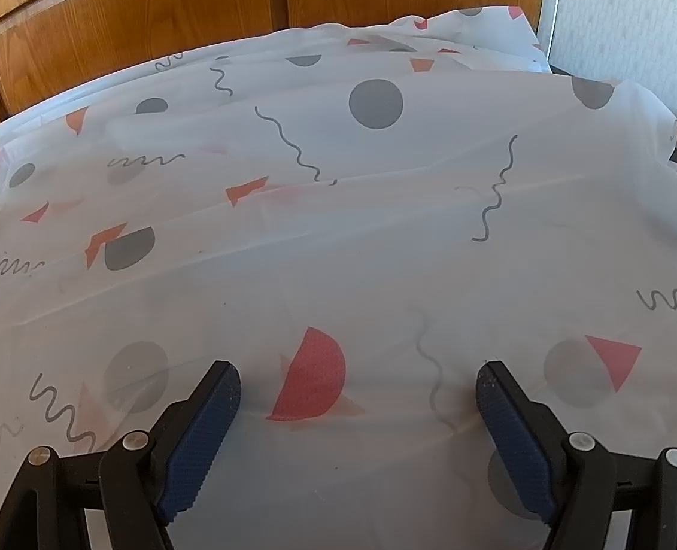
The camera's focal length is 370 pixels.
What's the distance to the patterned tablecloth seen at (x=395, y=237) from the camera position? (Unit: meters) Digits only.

0.161

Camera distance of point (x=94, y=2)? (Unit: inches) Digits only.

10.1

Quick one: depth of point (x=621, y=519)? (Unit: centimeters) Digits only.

7.3

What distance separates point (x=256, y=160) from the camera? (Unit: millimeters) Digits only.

215

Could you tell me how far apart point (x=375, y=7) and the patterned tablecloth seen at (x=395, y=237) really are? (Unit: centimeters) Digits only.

36.8

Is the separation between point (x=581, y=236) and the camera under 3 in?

No.

